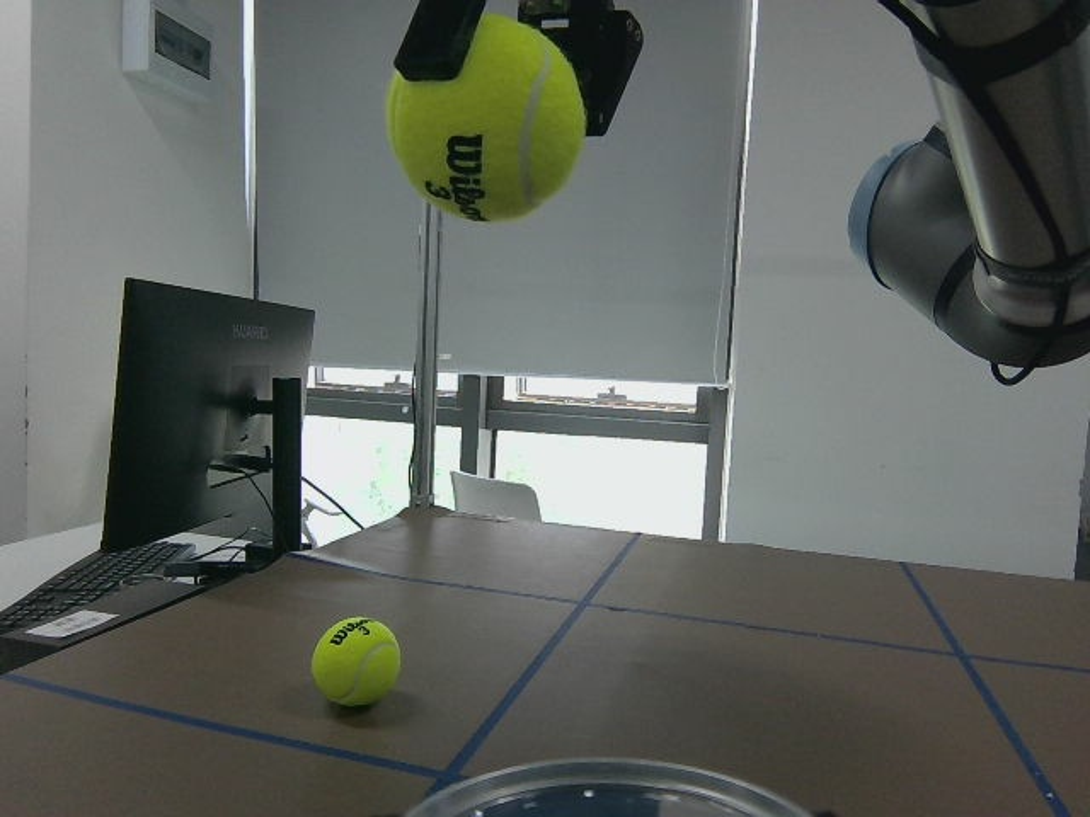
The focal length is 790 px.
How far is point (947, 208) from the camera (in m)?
0.49
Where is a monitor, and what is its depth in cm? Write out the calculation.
Location: (206, 358)
Opposite edges: (201, 529), (217, 293)
Span in the image = sqrt((217 - 201)^2 + (529 - 293)^2) = 237 px
True span ≈ 31.9 cm
Distance from the camera = focal length * true span / span in the image = 790 * 31.9 / 237 = 106.3 cm
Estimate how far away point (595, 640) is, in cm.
79.7
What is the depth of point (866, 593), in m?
1.01
